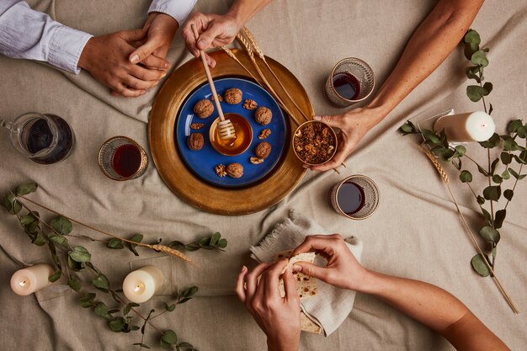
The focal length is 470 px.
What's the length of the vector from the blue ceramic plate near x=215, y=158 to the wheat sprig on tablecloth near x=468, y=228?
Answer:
509 millimetres.
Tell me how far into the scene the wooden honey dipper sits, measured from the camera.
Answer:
856 millimetres.
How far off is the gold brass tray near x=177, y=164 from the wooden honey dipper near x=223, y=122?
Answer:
124 millimetres.
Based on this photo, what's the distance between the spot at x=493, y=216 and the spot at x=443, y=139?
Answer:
192 millimetres.
